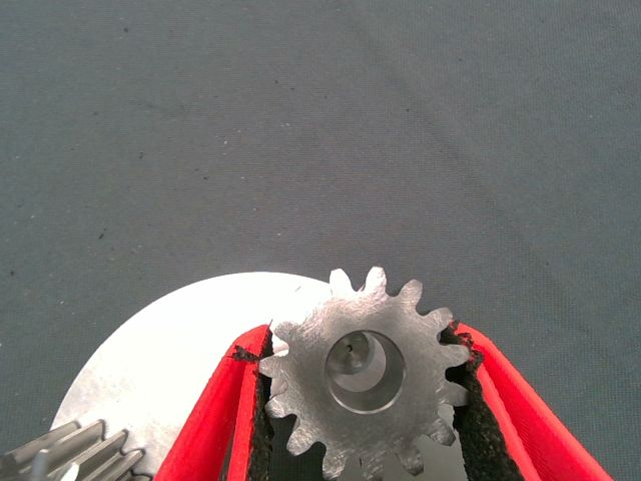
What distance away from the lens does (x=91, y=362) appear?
0.411ft

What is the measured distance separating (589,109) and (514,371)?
131 mm

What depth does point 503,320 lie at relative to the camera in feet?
0.46

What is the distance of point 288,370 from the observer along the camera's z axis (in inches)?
2.86

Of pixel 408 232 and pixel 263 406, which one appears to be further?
pixel 408 232

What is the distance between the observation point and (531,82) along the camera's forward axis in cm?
15.4

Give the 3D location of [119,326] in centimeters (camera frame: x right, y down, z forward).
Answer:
(-7.1, 3.1, 13.2)

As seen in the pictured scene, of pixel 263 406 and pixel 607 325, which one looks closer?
pixel 263 406

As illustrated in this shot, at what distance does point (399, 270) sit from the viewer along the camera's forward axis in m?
0.14

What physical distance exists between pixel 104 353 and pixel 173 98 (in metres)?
0.09

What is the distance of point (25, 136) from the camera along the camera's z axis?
14.0 cm

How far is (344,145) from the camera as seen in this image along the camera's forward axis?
14.6cm

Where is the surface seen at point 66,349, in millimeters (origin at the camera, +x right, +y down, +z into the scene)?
(-89, 39, 130)

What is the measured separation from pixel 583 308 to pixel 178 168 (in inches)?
6.27

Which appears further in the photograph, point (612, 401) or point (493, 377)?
point (612, 401)

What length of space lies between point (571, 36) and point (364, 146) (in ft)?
0.33

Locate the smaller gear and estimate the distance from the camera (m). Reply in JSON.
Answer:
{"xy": [364, 370], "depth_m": 0.079}

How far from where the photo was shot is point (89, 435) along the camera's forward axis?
4.54 inches
